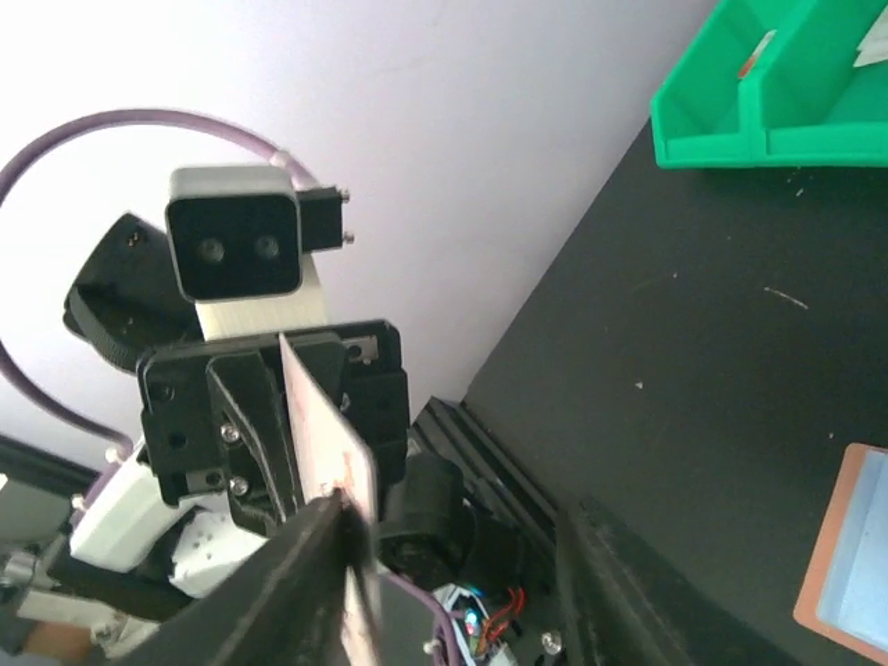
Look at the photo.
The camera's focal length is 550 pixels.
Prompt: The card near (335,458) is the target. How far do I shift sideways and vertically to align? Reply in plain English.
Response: About 0.8 in left and 0.4 in up.

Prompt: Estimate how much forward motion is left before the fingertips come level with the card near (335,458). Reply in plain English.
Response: The card near (335,458): 0.2 in.

